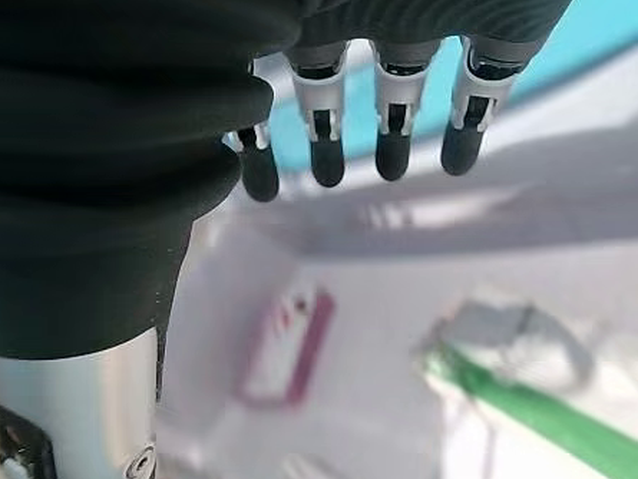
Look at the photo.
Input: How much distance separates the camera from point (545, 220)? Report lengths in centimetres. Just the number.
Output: 29.3
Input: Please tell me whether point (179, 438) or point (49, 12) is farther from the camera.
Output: point (179, 438)
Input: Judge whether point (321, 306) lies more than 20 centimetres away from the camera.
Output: Yes
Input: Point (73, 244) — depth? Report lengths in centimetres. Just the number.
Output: 5.6
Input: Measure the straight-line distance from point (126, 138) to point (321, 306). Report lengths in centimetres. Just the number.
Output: 34.1
